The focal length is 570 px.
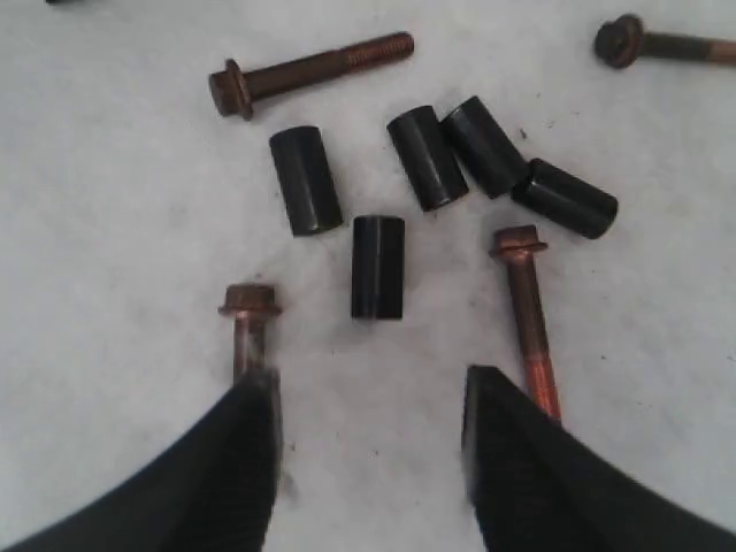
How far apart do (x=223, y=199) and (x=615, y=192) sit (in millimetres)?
156

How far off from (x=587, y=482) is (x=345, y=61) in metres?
0.169

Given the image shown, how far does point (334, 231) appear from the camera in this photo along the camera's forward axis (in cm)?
20.6

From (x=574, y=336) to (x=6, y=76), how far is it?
22.3 centimetres

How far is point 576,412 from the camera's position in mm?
218

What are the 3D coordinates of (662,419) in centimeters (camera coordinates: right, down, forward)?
(11.6, 6.6, 22.6)

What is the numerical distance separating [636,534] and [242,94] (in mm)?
171

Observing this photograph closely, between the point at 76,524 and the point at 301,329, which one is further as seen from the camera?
the point at 301,329

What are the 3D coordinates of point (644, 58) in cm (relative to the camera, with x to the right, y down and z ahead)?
(11.7, -8.3, 24.4)

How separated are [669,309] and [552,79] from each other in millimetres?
105

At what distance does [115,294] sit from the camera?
0.614 ft

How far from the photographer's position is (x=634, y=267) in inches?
9.13

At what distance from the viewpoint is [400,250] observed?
19.7cm

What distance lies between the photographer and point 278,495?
19.1 cm

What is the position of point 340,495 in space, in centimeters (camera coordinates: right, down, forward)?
(-1.0, 8.3, 19.6)

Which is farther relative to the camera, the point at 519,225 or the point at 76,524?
the point at 519,225

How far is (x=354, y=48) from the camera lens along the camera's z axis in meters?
0.208

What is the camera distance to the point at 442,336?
21.0 cm

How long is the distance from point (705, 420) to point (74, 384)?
0.234 metres

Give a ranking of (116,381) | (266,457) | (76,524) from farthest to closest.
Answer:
1. (116,381)
2. (266,457)
3. (76,524)

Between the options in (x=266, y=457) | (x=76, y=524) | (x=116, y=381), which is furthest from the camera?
(x=116, y=381)

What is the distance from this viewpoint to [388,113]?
21.6 cm

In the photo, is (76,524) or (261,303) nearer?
(76,524)
